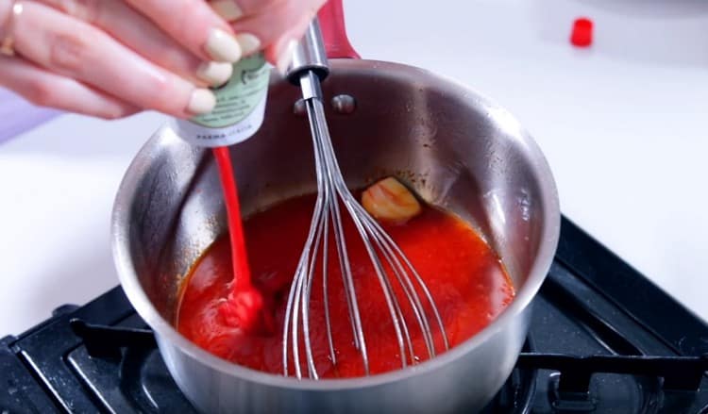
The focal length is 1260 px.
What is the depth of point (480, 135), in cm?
49.9
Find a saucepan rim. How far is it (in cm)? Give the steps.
Pixel: (338, 384)
Endpoints: (126, 293), (557, 229)
Size in pixels = √((557 − 126)² + (293 − 229)²) = 436 px
Actual size ≈ 14.5 cm
Distance = focal length × actual size / size in pixels = 1260 × 14.5 / 436 = 41.9 cm
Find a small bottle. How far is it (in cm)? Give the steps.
Pixel: (231, 107)
Endpoints: (196, 145), (269, 65)
Size in pixels = √((269 − 196)² + (145 − 65)²) = 108 px
Actual size ≈ 3.5 cm
Distance = focal length × actual size / size in pixels = 1260 × 3.5 / 108 = 40.8 cm
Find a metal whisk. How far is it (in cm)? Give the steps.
Pixel: (367, 232)
Endpoints: (308, 28), (367, 373)
Size in pixels = √((367 − 308)² + (373 − 28)²) = 350 px
Actual size ≈ 13.5 cm
Distance = focal length × actual size / size in pixels = 1260 × 13.5 / 350 = 48.6 cm
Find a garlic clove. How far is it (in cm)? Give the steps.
Pixel: (390, 201)
Endpoints: (362, 193), (420, 210)
Size in pixels = √((420 − 362)² + (210 − 193)²) = 60 px
Actual size ≈ 2.6 cm
Distance = focal length × actual size / size in pixels = 1260 × 2.6 / 60 = 54.6 cm
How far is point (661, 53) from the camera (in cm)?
61.9
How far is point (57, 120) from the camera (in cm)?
59.7
